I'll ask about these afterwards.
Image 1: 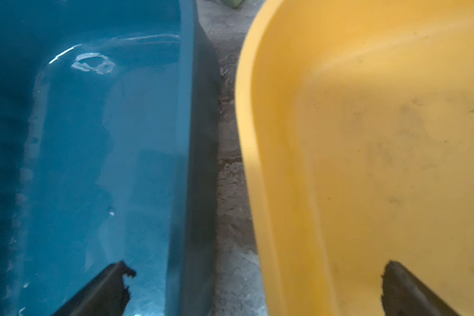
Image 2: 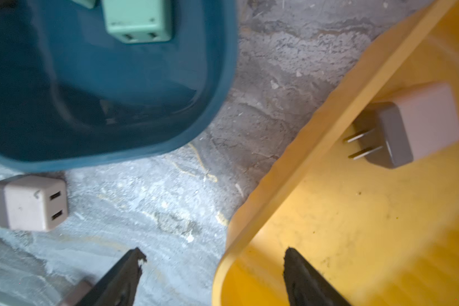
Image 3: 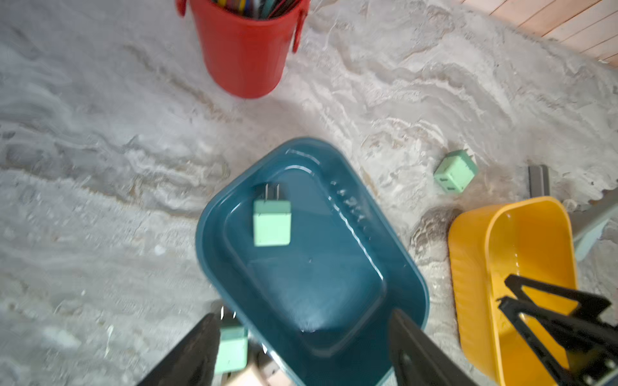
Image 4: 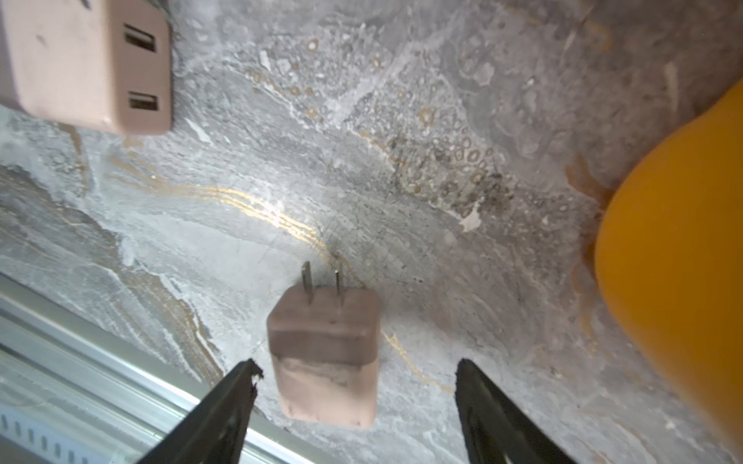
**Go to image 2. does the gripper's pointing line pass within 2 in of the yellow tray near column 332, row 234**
no

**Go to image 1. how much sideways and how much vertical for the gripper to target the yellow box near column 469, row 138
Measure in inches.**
right: 4.0 in and up: 1.0 in

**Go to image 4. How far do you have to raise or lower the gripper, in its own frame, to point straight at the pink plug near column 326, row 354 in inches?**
up: 0.4 in

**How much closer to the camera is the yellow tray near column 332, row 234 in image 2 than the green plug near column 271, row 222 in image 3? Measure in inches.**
2.7 in

